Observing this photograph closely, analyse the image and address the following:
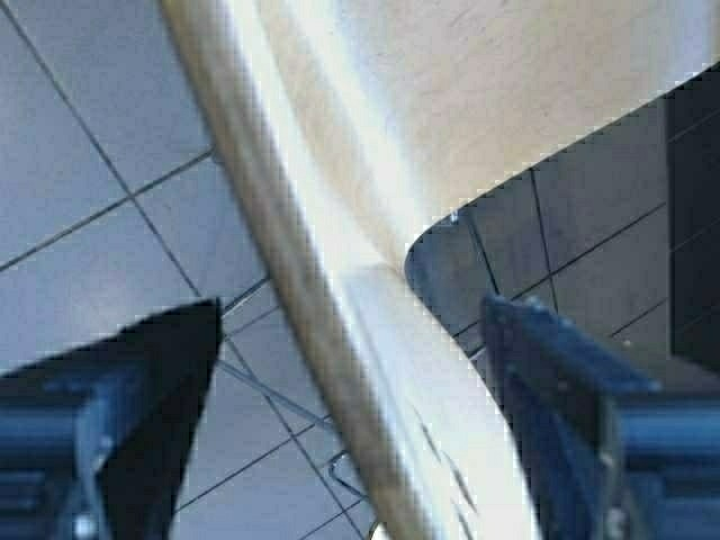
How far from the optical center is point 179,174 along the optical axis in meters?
0.90

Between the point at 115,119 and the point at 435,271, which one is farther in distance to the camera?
the point at 435,271

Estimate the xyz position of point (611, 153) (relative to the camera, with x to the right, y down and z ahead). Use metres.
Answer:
(0.407, -0.216, 1.205)

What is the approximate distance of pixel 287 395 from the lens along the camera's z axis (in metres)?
1.20

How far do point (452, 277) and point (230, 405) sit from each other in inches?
15.97

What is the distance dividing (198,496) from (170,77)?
0.73 m

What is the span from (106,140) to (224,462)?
0.60 metres

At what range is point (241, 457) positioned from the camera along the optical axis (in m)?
1.24

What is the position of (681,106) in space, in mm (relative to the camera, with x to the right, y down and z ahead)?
(527, -297, 1219)

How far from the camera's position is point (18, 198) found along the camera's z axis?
2.744ft

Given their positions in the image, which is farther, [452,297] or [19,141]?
[452,297]

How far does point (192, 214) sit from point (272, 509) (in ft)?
2.13

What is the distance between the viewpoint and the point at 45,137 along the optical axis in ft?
2.66

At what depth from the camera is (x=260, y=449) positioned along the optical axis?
125.1 cm

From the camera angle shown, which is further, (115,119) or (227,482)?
(227,482)

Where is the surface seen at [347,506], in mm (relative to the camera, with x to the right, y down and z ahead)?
(-26, 425, 1431)

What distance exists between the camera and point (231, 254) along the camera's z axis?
996 millimetres

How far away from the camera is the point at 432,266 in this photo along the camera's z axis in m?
1.15

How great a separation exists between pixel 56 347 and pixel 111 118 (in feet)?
1.05

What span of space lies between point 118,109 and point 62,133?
6.6 centimetres

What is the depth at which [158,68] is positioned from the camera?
0.82 meters
